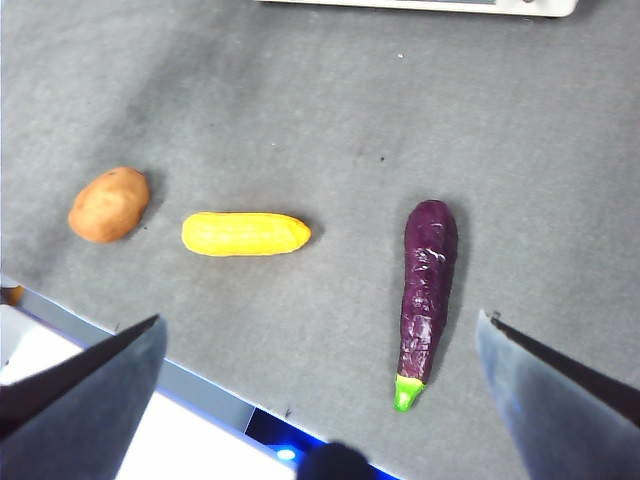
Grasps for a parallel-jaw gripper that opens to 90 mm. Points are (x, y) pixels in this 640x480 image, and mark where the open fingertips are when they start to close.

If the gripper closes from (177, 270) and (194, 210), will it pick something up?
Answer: No

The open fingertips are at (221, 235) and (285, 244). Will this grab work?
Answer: No

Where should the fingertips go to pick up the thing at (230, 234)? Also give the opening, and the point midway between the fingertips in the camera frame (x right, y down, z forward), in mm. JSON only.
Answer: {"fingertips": [[247, 268], [256, 211]], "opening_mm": 59, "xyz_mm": [-75, 1, 445]}

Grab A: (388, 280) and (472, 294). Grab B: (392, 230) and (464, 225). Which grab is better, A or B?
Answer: A

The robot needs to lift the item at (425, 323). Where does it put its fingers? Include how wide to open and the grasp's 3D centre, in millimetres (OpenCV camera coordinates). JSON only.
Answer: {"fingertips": [[393, 301], [463, 307]], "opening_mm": 56, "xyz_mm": [82, 54, 369]}

